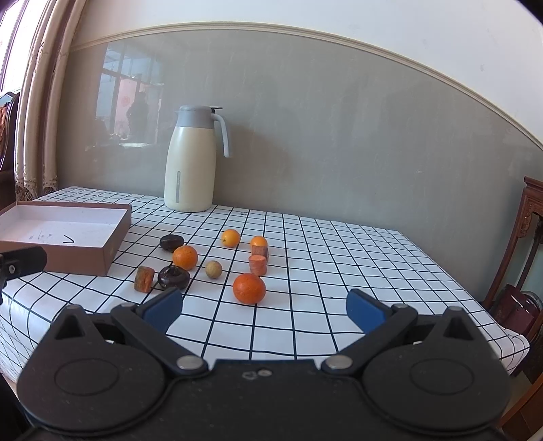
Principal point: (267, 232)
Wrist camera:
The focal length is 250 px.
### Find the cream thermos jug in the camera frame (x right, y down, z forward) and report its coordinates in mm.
(-187, -121, 594)

